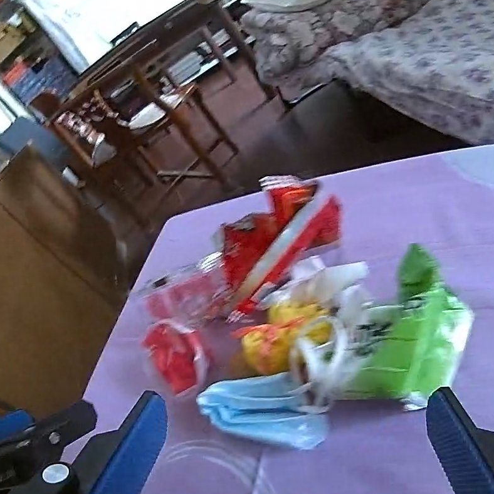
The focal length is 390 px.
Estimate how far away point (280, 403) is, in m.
0.20
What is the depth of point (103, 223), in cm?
152.3
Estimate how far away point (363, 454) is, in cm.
19.0
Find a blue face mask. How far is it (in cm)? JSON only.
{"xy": [263, 410], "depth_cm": 20.7}
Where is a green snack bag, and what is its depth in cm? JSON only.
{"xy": [409, 345], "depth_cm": 15.2}
